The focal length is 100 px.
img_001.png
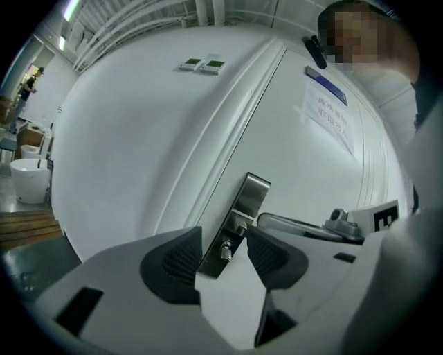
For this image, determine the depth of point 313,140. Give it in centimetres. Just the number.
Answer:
27.1
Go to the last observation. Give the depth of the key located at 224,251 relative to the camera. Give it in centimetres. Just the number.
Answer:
23.5
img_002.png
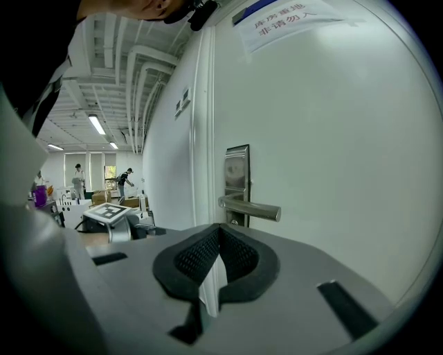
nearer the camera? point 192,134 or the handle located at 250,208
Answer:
handle located at 250,208
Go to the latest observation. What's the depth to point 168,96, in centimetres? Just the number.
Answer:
86.6
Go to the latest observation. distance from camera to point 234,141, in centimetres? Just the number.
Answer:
26.1
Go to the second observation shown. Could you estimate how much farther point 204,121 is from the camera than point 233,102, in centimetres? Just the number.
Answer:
8.2
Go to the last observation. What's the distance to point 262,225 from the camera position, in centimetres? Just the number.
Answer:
20.7
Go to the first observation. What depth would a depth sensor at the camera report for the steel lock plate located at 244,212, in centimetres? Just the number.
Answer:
24.9
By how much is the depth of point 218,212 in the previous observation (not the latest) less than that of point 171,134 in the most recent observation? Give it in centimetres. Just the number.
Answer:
40.2
